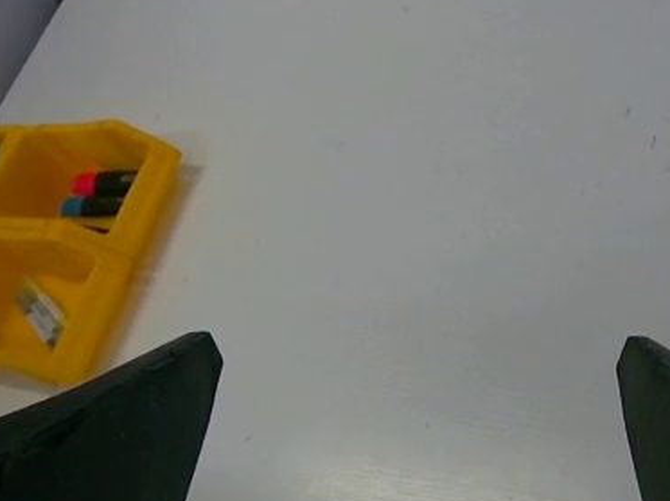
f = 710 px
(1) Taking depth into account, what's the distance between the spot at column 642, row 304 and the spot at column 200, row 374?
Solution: around 14.8 inches
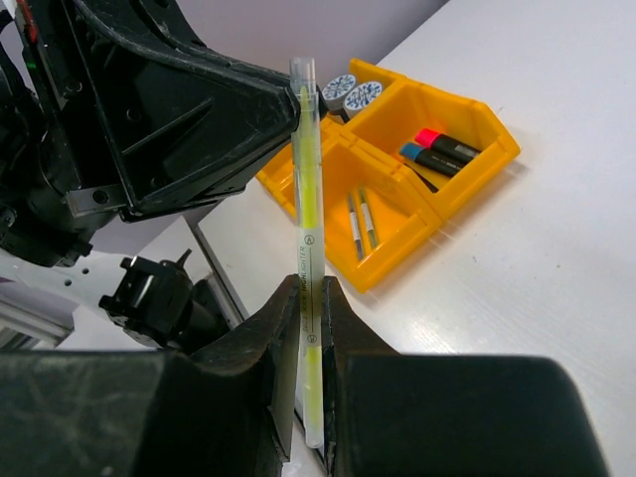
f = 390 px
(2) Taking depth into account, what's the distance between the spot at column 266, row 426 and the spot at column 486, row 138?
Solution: around 18.0 inches
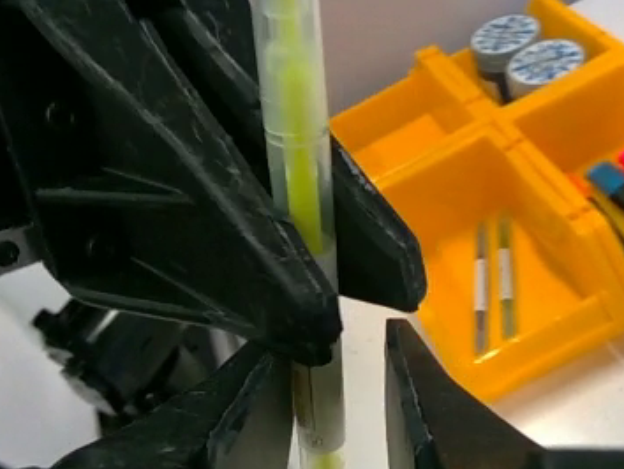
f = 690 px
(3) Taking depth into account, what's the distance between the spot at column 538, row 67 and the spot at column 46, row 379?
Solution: around 19.9 inches
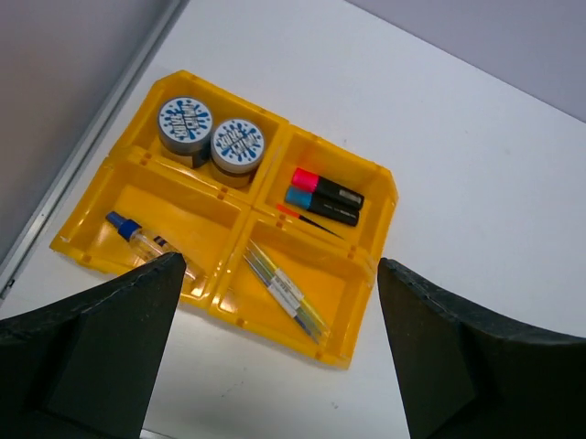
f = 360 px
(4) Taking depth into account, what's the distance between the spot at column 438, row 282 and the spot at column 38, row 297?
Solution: around 19.7 inches
